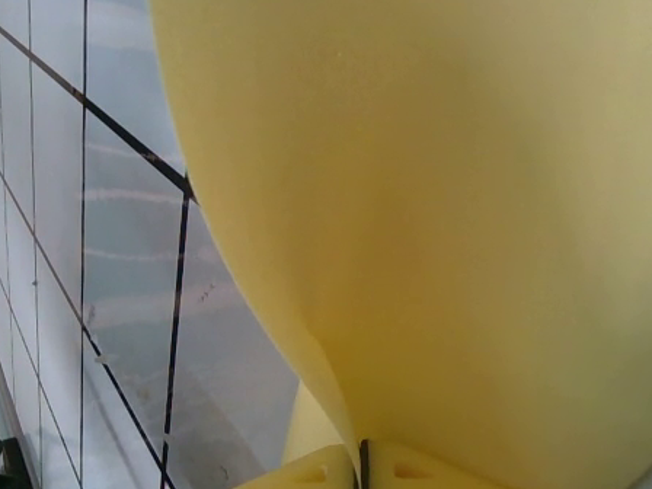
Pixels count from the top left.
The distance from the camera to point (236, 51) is 0.109 meters.
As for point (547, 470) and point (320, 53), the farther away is point (320, 53).
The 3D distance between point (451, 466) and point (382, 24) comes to 0.066 meters.
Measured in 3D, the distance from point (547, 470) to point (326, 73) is 0.068 meters.
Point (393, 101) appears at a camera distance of 0.086 meters.
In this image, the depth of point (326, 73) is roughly 0.095 meters.
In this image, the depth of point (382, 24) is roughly 0.085 meters.
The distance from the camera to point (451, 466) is 0.084 meters.
